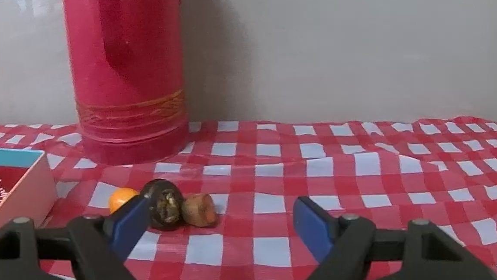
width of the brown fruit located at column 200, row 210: 30 mm
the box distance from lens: 277 mm
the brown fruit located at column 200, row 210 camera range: 269 mm
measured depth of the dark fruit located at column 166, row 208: 266 mm
